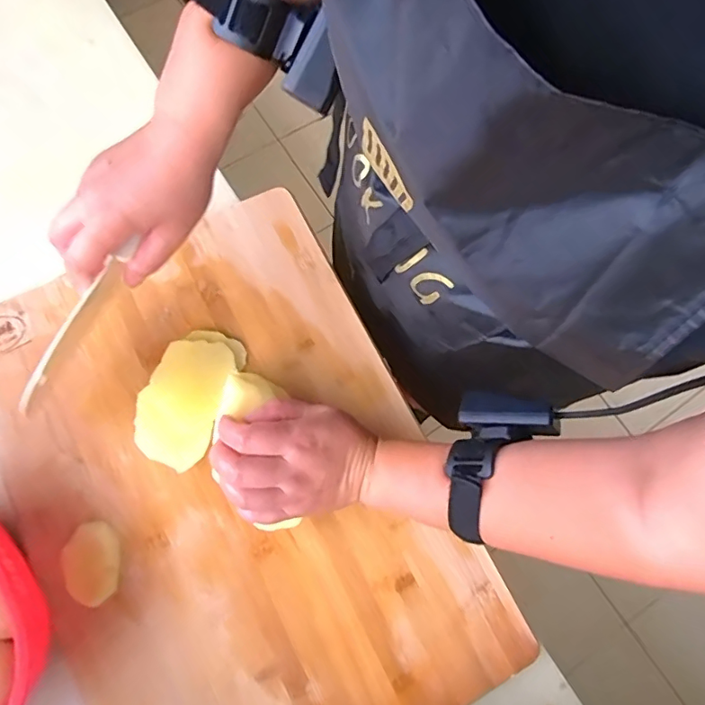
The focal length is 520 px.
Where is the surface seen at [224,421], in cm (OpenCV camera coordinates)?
(-9.1, 4.9, 37.0)

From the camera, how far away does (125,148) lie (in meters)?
0.346

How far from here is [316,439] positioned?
0.368 meters

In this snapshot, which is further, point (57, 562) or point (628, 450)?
point (57, 562)

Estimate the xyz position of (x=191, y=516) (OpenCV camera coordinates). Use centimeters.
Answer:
(-13.6, 13.9, 44.1)

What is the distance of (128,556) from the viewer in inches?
16.92

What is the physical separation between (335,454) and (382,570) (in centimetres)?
13.6

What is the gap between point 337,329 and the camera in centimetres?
49.6

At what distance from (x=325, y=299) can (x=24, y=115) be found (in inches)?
15.35

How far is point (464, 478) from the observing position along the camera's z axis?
1.121 feet

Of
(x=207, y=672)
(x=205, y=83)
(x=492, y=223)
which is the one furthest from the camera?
(x=207, y=672)

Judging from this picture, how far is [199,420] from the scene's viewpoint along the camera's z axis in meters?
0.440

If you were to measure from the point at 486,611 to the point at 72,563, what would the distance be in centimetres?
34.2

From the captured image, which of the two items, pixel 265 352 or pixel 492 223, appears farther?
pixel 265 352

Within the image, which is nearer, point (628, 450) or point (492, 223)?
point (492, 223)

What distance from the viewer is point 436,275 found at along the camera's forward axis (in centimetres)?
36.4

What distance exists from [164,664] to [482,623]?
0.847 ft

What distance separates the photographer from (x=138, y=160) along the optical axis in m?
0.338

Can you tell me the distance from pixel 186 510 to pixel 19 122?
1.484ft

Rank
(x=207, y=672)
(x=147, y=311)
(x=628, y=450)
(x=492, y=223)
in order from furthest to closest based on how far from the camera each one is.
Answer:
1. (x=147, y=311)
2. (x=207, y=672)
3. (x=628, y=450)
4. (x=492, y=223)

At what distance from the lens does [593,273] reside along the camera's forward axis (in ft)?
0.590

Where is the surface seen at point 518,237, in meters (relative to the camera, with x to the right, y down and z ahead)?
(0.060, -0.042, 0.188)

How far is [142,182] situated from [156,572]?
1.001ft
